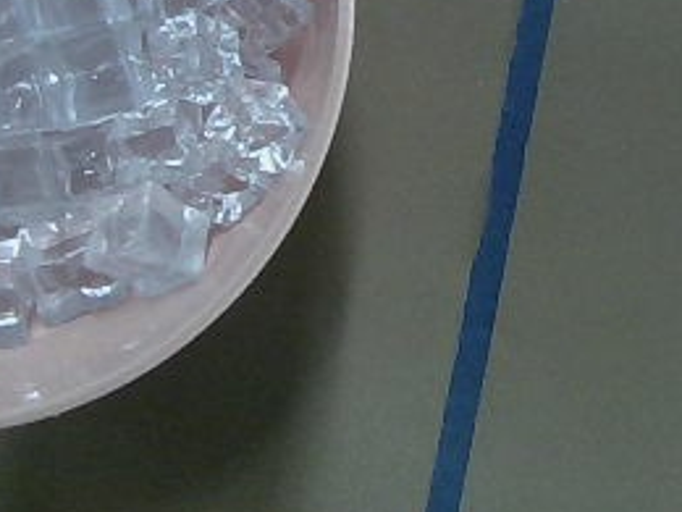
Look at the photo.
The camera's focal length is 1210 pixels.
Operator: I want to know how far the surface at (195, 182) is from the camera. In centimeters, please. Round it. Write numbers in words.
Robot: thirty-three centimetres
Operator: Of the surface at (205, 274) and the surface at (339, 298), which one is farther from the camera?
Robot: the surface at (339, 298)
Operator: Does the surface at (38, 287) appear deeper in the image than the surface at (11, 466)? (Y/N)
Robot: N
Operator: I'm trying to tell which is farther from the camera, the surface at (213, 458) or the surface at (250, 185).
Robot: the surface at (213, 458)
